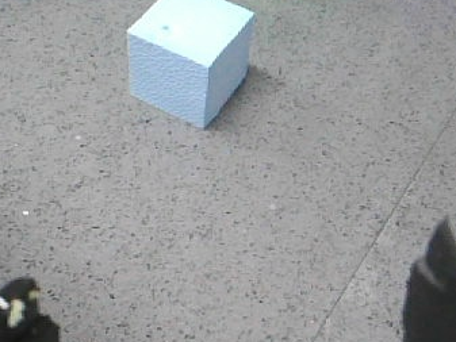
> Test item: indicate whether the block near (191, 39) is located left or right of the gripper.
Left
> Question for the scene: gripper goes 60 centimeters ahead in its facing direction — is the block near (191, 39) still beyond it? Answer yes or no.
No
